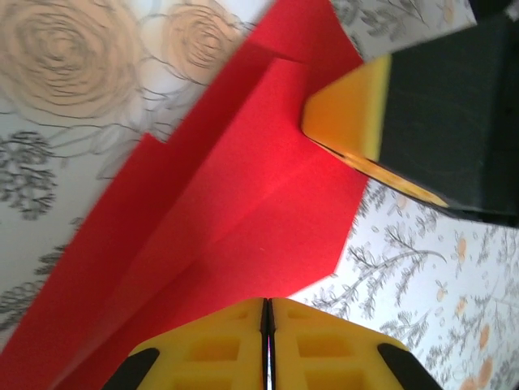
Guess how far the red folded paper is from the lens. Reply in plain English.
The red folded paper has a depth from the camera of 118 mm.
